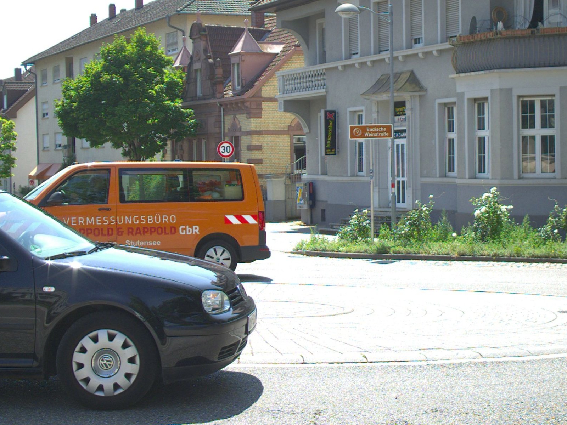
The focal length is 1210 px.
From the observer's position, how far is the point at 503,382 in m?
8.77

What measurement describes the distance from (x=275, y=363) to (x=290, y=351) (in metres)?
0.80

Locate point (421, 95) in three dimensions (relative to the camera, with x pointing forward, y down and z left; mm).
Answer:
(37370, -3583, -4231)

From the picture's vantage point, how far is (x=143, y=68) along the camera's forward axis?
55.1 meters

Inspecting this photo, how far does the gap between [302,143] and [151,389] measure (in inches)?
1794

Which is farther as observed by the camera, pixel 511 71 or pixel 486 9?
pixel 486 9

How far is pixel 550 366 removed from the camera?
9510 millimetres

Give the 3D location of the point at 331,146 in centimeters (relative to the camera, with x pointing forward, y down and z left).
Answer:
(4619, -249, -182)

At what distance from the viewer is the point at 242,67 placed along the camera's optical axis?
5463 cm

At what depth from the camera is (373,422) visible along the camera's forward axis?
7387 millimetres

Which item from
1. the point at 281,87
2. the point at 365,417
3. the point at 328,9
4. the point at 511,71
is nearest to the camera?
the point at 365,417

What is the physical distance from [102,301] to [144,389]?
0.63 m

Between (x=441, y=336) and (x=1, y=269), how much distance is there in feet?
16.8

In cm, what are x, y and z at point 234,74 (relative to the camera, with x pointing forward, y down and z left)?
(5669, -639, 231)

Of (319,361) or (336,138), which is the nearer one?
(319,361)

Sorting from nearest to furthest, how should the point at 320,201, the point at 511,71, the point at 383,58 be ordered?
the point at 511,71 → the point at 383,58 → the point at 320,201

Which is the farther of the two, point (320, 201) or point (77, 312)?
point (320, 201)

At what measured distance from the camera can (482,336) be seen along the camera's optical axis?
11.5m

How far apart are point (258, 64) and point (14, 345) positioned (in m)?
47.1

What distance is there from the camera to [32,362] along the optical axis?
295 inches

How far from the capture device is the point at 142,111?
54.4 m

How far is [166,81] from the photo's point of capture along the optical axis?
57.7 m

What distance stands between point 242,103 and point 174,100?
3.14 m
